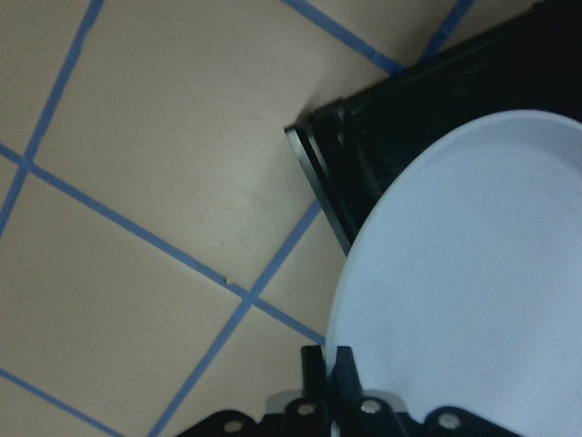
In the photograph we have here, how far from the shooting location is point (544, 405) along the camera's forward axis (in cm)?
22.7

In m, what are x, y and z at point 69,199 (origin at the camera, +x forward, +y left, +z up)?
(0.379, 0.201, 0.018)

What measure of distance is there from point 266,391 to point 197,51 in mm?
322

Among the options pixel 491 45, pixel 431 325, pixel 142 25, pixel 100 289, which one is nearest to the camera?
pixel 431 325

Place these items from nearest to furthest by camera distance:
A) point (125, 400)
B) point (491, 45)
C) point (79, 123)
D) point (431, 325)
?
1. point (431, 325)
2. point (491, 45)
3. point (79, 123)
4. point (125, 400)

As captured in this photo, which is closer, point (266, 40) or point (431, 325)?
point (431, 325)

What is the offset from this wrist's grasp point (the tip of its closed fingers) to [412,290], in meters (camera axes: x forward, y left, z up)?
(0.042, -0.045, 0.024)

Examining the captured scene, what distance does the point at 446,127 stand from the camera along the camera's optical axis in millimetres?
318

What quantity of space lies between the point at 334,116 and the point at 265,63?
0.069 metres

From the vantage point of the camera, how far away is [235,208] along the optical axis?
1.203 ft

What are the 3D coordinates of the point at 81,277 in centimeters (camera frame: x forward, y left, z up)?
(40.3, 20.3, -5.4)

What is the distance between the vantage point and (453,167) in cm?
18.7

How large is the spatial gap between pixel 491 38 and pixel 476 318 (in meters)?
0.203

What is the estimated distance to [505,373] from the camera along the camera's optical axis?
0.733ft

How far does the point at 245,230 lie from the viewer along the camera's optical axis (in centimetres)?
37.3

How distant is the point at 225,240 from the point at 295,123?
0.121 metres

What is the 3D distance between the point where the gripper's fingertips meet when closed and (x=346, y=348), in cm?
1.5

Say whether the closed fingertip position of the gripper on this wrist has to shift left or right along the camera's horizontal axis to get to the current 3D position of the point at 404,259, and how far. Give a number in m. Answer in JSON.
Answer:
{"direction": "right", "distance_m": 0.039}

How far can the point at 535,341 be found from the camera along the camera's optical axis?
223 mm

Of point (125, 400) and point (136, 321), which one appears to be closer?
point (136, 321)

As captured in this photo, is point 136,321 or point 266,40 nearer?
point 266,40

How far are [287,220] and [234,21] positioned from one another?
0.535 ft

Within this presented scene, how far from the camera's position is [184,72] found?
335mm

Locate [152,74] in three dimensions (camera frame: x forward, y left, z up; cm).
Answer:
(33.8, 11.3, 11.7)

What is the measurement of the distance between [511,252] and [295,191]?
0.186m

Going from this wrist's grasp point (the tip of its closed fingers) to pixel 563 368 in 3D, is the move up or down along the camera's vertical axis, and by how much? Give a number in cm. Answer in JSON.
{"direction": "down", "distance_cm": 2.2}

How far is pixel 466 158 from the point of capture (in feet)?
0.615
